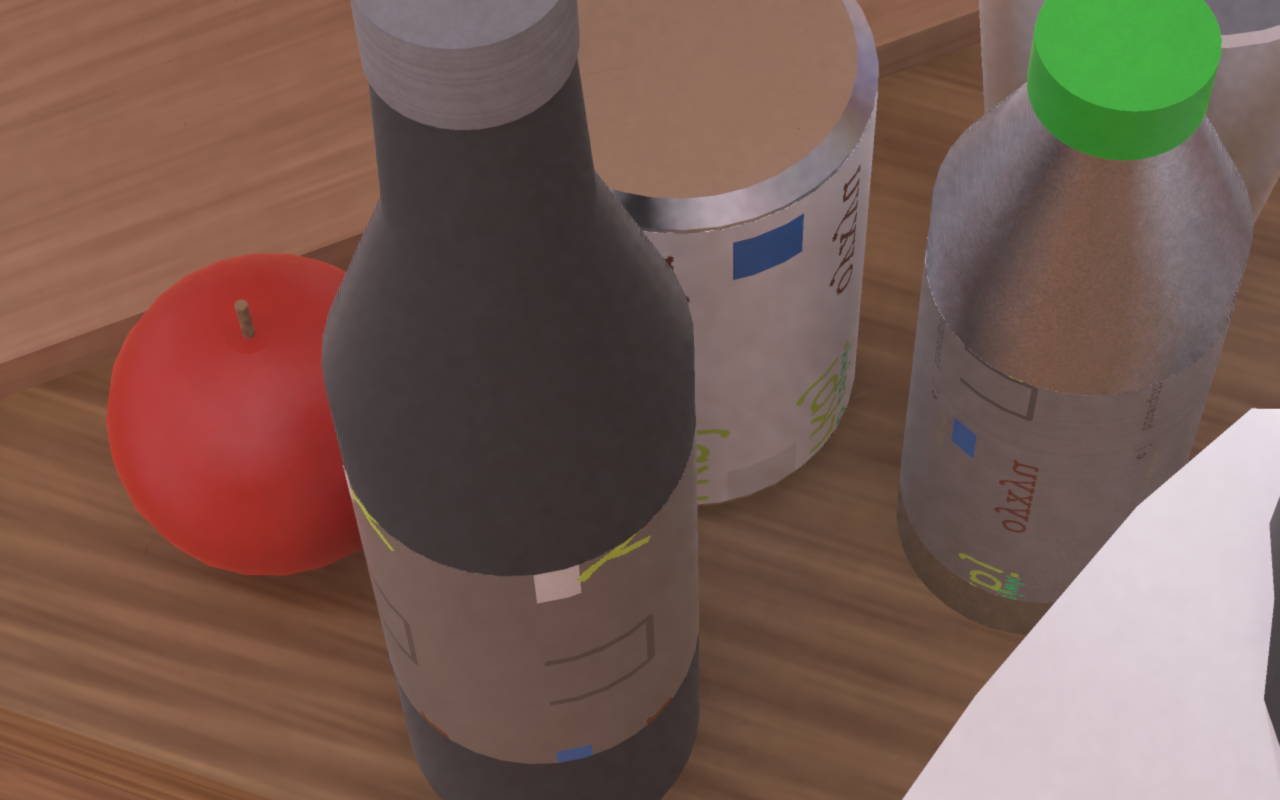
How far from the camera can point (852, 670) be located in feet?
1.788

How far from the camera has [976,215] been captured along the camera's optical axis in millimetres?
456

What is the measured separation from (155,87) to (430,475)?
0.236m

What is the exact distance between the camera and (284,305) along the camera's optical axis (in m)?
0.523

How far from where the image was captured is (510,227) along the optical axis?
372 mm

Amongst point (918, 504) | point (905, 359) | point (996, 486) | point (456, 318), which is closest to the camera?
point (456, 318)

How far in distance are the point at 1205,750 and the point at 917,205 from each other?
43.6cm

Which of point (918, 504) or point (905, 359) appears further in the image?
point (905, 359)

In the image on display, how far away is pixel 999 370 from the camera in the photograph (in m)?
0.470

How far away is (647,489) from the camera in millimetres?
424

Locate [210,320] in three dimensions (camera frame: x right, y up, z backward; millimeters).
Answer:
(-85, 16, -521)

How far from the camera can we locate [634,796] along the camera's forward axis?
0.519 m

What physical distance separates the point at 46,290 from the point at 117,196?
0.094 ft

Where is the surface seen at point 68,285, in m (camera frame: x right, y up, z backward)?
(-0.126, 0.025, -0.585)

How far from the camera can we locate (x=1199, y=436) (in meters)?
0.572

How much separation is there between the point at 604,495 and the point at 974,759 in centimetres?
23.9

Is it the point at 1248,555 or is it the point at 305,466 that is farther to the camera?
the point at 305,466

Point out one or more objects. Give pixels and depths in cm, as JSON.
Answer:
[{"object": "bottle", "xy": [516, 419], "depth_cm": 39.8}]
